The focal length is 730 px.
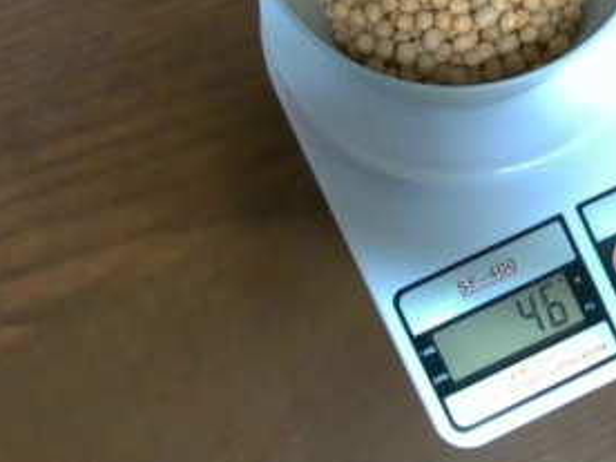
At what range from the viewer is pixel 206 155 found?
30.3 cm

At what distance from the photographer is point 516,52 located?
9.12 inches

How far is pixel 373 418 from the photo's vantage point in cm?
26.8

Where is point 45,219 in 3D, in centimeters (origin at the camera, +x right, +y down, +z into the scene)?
(-9.9, -0.3, 31.0)

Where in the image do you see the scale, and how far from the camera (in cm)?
(391,224), 25.7 cm

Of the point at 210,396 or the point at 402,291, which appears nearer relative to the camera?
the point at 402,291

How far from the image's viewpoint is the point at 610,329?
0.241 m

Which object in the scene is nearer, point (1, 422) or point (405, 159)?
point (405, 159)

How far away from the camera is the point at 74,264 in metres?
0.304

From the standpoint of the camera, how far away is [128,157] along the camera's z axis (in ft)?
1.014

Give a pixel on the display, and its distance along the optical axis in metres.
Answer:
(514,311), 0.247 metres

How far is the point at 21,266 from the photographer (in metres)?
0.308

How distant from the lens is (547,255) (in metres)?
0.247

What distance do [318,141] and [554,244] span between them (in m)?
0.091

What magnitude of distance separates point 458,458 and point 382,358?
0.047m

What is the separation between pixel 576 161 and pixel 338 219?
0.288 feet

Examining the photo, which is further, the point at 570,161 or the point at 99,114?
the point at 99,114

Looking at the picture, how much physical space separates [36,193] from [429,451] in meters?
0.183

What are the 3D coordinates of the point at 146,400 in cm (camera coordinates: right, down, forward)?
(-5.9, 6.4, 28.7)
